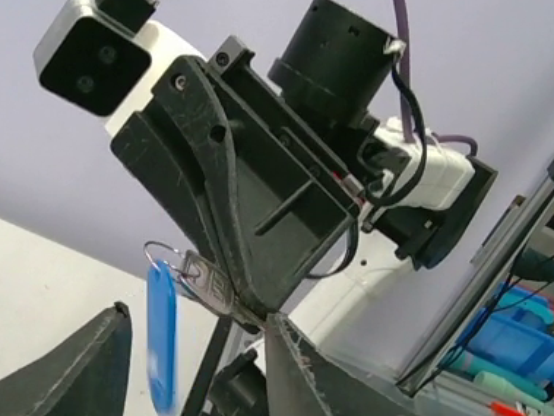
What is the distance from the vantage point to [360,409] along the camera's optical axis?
0.273ft

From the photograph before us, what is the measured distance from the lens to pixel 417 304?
882 mm

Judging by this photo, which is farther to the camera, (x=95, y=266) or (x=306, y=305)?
(x=95, y=266)

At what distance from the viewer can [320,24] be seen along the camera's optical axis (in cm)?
31.0

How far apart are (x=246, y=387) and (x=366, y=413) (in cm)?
53.1

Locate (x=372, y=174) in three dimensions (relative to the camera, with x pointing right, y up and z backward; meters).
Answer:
(0.057, 0.020, -0.362)

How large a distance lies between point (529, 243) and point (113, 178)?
0.59m

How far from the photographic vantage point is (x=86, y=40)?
0.26m

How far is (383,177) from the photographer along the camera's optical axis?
0.38 meters

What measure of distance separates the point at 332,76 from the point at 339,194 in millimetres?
90

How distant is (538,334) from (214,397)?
0.70 metres

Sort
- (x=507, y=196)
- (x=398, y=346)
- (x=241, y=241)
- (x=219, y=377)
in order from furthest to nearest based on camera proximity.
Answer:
(x=398, y=346) → (x=507, y=196) → (x=219, y=377) → (x=241, y=241)

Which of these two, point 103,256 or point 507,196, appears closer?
point 507,196

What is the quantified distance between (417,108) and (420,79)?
0.39 meters

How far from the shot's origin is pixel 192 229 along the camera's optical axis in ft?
0.72

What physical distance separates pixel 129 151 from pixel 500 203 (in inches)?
26.17

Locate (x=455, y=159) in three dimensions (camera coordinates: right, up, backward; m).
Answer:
(0.151, 0.040, -0.513)

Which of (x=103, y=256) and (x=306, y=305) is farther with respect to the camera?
(x=103, y=256)

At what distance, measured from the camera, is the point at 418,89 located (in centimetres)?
75.8

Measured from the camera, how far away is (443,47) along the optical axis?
0.73 m

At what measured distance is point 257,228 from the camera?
0.678 feet

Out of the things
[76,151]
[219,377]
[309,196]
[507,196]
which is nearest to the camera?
[309,196]

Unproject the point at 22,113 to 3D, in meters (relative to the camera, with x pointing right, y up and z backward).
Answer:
(-0.385, 0.145, -0.846)
